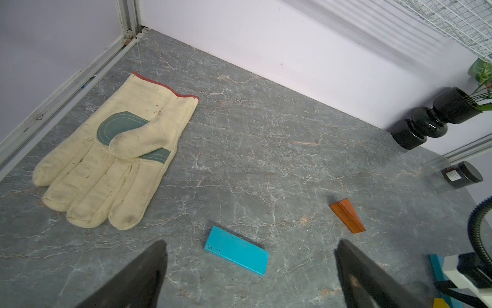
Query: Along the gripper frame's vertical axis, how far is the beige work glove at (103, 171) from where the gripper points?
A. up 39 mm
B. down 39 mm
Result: B
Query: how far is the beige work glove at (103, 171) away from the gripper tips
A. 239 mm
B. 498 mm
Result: A
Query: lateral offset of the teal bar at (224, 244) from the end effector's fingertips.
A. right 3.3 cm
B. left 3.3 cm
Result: B
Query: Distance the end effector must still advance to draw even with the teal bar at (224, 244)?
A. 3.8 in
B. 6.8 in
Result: A
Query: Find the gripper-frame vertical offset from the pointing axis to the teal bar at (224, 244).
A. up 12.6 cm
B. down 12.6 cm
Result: B
